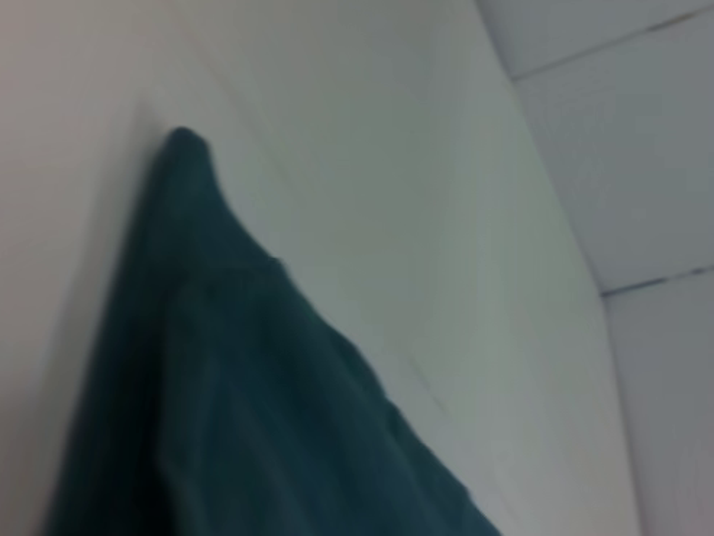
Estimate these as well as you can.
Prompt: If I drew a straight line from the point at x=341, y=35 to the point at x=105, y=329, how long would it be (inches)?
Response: 11.8 in

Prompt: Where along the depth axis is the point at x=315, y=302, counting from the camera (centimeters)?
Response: 36.6 cm

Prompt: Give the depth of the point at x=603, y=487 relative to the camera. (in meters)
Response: 0.847 m

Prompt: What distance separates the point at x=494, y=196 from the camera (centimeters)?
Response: 75.2 cm

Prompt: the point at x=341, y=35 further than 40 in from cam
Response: No

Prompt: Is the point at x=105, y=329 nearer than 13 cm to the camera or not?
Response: No

